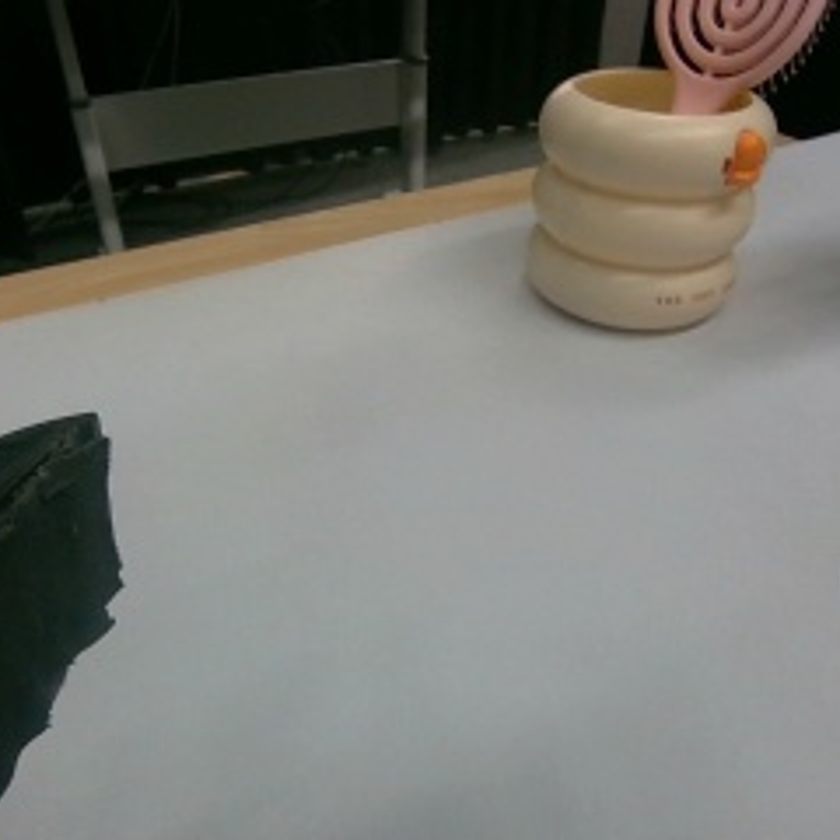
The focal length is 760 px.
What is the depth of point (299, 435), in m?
0.298
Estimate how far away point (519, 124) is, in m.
2.574
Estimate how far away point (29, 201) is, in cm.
172.5
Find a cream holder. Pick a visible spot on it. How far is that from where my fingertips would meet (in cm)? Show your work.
Where the fingertips would meet: pixel (474, 471), depth ≈ 11.4 cm
Cream holder: pixel (642, 197), depth ≈ 32.2 cm
Ahead = object depth - fingertip depth = 32.2 - 11.4 = 20.8 cm
Right of the fingertips ≈ 8.9 cm
Down from the fingertips ≈ -10.2 cm
Distance = sqrt(ahead^2 + right^2 + down^2) = sqrt(20.8^2 + 8.9^2 + (-10.2)^2) = 24.8 cm
